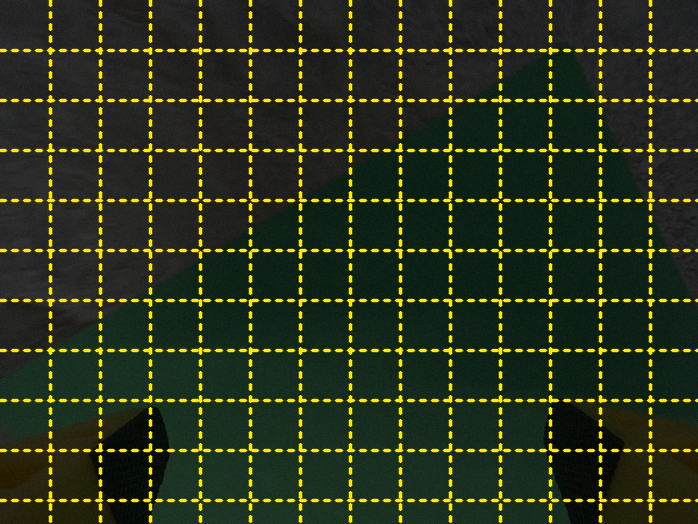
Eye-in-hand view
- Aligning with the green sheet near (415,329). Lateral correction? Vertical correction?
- It needs 0.015 meters to the right and 0.011 meters up.
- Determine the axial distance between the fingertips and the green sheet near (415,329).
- 0.021 meters more.
